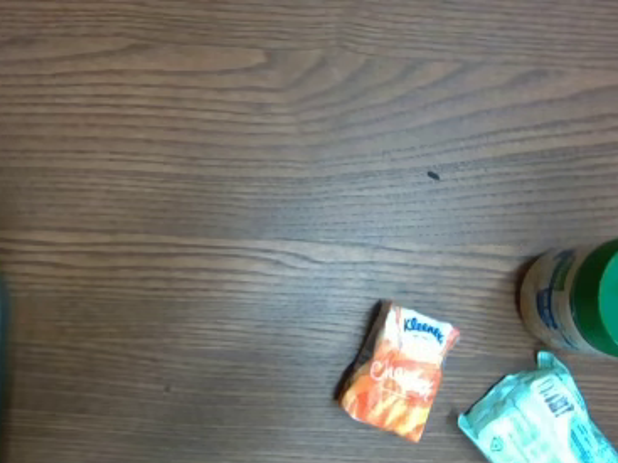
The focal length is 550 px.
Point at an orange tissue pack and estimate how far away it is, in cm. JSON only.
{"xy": [396, 371], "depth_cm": 32.5}
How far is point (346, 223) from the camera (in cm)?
35.5
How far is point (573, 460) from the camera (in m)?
0.335
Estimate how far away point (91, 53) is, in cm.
34.7
